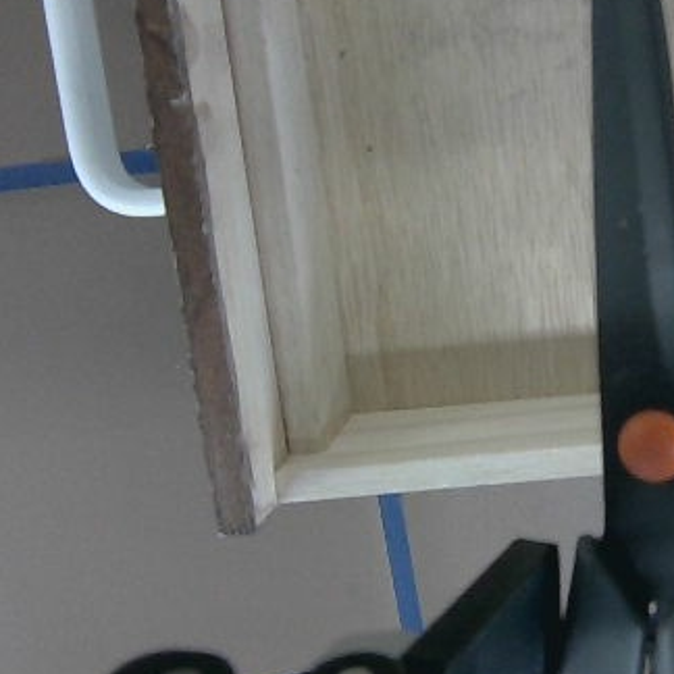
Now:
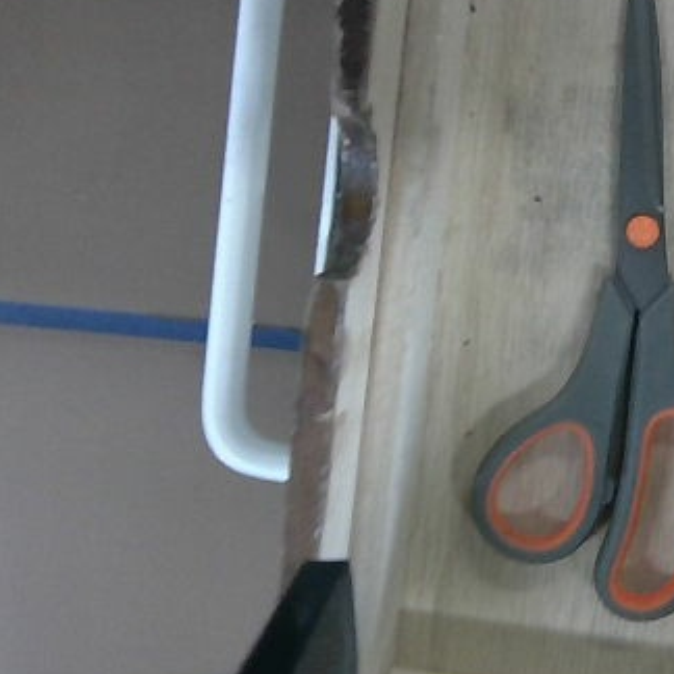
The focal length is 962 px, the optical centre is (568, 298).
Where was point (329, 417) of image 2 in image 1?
[186, 100]
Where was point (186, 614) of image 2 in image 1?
[154, 460]
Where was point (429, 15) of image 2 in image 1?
out of view
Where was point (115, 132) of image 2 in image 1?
out of view
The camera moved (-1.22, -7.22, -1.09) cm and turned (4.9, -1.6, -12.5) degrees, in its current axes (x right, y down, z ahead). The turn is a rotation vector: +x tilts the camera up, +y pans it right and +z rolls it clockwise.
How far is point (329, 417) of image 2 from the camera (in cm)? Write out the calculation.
Match in image 1: (186, 100)
Lens distortion: small
With the camera's turn undone = (186, 100) rotated by (-4.9, 1.6, 12.5) degrees = (264, 113)
Disparity in y = 113 - 417 = -304 px
Pixels from centre = 113 - 298 = -185 px
Depth = (focal length * move down - pixels from centre * move ahead) / disparity = (962 * (-7.22) - (-185) * (-1.09)) / (-304) = (-6945.64 - 201.65) / (-304) = -7147.29 / (-304) = 23.5 cm
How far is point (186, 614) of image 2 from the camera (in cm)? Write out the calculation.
Match in image 1: (154, 460)
Lens distortion: small
With the camera's turn undone = (154, 460) rotated by (-4.9, 1.6, 12.5) degrees = (146, 451)
Disparity in y = 451 - 614 = -163 px
Pixels from centre = 451 - 298 = 153 px
Depth = (focal length * move down - pixels from centre * move ahead) / disparity = (962 * (-7.22) - 153 * (-1.09)) / (-163) = (-6945.64 - (-166.77)) / (-163) = -6778.87 / (-163) = 41.6 cm
